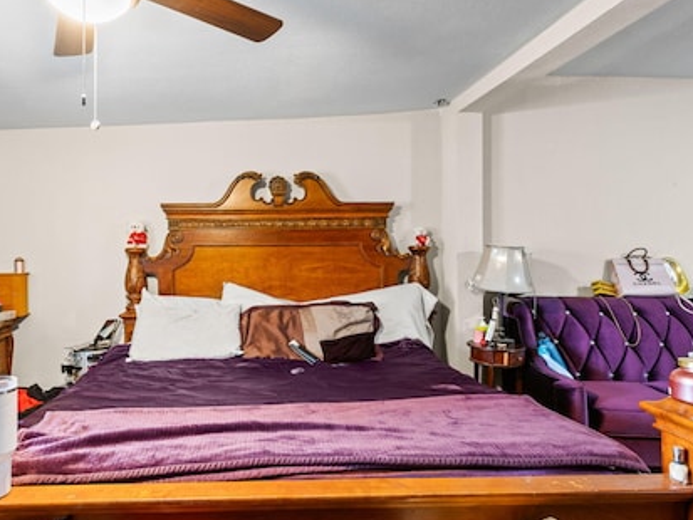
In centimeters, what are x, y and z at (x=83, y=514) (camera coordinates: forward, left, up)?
(106, 60, -58)

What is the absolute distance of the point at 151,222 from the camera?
11.2ft

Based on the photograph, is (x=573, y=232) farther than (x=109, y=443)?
Yes

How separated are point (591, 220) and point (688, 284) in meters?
0.71

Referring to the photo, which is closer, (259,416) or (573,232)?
(259,416)

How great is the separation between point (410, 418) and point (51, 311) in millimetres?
2934

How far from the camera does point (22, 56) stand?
2110 mm

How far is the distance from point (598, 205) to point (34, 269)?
13.1 ft

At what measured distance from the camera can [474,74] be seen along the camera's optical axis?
2.83 m

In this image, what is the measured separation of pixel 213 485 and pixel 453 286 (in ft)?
8.22

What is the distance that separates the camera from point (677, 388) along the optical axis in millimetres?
1386

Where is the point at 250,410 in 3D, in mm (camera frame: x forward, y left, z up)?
(1684, 341, -523)

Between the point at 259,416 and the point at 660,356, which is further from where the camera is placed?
the point at 660,356

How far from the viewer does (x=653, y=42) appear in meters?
2.76

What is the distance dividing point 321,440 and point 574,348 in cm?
218

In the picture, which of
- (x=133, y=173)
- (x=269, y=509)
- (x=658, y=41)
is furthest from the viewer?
(x=133, y=173)

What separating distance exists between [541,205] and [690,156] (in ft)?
3.34

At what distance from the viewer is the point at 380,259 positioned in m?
3.46

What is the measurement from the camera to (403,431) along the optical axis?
4.98 feet

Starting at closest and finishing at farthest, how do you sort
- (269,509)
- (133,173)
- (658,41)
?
(269,509) → (658,41) → (133,173)

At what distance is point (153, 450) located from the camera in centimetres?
127

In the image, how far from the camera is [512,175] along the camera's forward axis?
3447 millimetres

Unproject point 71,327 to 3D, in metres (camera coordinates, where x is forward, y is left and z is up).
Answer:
(3.37, 2.05, -0.51)
